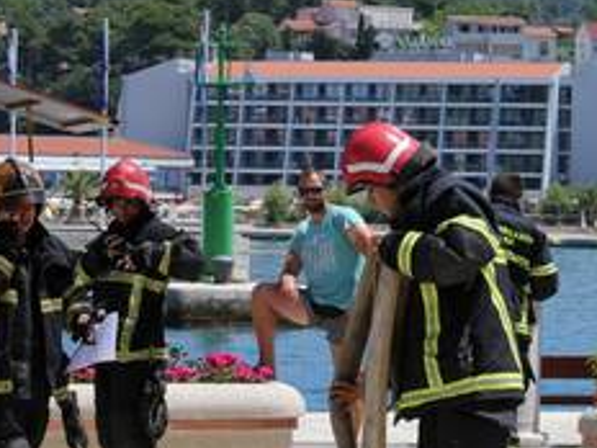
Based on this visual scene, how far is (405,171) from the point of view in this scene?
10.6 metres

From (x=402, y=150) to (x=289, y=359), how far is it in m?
42.2

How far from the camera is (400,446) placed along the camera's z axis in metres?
20.7

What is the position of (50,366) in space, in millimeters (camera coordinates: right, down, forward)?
(-1114, 642, 13534)

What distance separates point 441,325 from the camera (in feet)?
34.6

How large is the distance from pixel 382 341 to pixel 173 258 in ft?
14.5

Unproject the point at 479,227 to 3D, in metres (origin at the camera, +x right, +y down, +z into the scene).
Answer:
(0.63, 0.01, 10.42)

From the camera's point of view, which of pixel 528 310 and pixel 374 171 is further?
pixel 528 310

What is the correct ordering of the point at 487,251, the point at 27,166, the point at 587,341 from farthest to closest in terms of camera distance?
the point at 587,341
the point at 27,166
the point at 487,251

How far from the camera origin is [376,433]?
35.0 ft

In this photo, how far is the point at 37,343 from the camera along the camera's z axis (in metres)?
13.5

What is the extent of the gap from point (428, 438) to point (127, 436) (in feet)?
15.9

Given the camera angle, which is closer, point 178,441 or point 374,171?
point 374,171

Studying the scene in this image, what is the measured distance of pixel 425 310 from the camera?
10.6 metres

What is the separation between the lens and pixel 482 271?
1062 cm

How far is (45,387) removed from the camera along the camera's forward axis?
13.6m

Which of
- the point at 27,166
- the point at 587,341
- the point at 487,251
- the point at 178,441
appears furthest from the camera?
the point at 587,341

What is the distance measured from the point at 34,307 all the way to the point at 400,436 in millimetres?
8316

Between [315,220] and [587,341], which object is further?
[587,341]

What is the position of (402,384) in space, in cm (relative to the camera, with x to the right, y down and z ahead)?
(37, 57, 1065)

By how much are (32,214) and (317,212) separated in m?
5.27

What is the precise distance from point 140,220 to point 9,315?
173 cm

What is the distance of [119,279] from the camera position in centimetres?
1506
